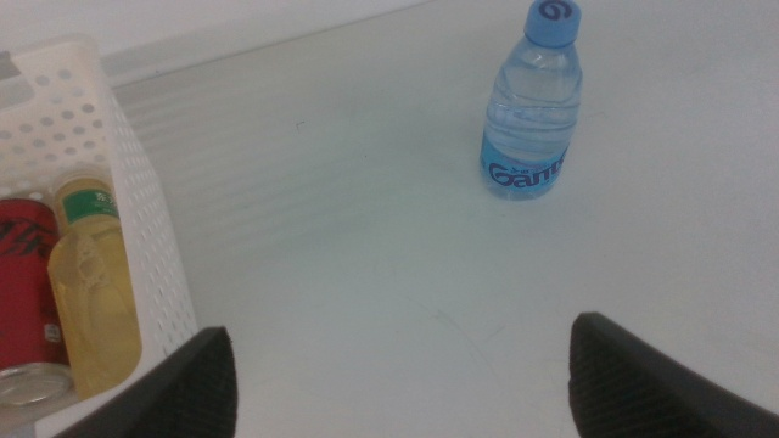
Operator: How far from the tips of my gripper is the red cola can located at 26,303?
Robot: approximately 12 in
